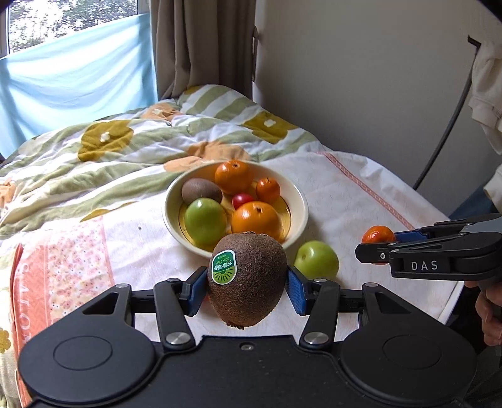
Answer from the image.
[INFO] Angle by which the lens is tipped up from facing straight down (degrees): 47°
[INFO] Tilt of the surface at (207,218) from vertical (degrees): 46°
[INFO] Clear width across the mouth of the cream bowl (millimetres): 193 millimetres
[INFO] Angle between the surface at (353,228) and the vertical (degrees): 90°
